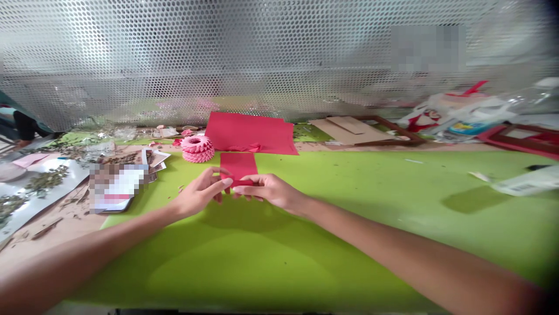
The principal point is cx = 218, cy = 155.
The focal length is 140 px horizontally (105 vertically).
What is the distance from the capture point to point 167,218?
0.729 ft

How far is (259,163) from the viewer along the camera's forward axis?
41.3 cm

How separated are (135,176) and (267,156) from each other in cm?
39.4

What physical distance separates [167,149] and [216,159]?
0.635 ft

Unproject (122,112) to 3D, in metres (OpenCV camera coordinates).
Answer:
(-0.632, -0.371, 0.911)

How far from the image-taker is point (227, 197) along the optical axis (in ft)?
0.953

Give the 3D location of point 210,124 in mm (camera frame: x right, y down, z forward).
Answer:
(-34, -160, 538)

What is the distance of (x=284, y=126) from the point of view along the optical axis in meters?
0.548

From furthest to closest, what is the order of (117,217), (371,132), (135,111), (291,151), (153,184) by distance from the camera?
(135,111) > (371,132) > (291,151) > (153,184) > (117,217)

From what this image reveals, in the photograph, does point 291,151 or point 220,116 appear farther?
point 220,116

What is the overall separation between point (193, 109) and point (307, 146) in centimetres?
70.9

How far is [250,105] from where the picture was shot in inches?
33.54

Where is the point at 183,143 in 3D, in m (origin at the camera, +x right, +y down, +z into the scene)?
(-0.102, -0.044, 0.399)

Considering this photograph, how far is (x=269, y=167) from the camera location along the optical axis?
1.314 feet

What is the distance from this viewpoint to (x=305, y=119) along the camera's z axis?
644mm

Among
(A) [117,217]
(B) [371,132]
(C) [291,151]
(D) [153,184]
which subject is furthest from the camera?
(B) [371,132]

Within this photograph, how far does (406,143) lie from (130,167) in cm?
114.2

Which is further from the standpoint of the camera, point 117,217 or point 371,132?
point 371,132

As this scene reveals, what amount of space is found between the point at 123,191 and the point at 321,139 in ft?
2.258

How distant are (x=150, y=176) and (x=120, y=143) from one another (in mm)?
295

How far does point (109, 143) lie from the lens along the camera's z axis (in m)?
0.539

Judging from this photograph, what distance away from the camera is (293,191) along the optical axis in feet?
0.770

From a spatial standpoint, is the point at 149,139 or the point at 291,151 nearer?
the point at 291,151
